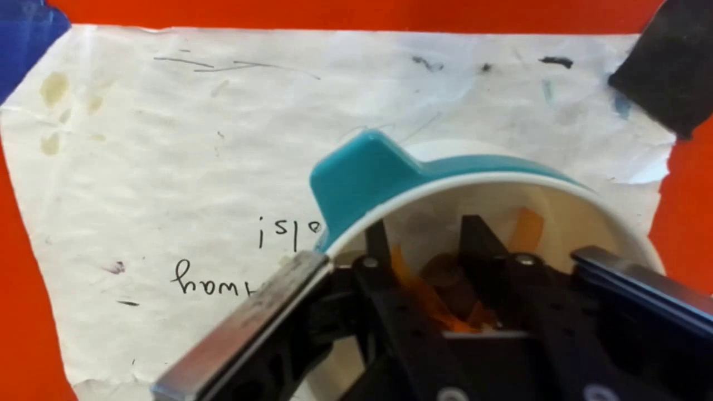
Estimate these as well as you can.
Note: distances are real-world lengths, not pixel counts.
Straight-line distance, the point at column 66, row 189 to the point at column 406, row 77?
5.9 inches

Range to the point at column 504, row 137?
6.9 inches

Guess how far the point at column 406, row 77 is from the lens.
6.4 inches

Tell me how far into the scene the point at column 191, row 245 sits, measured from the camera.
7.4 inches

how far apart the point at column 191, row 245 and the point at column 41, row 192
2.6 inches

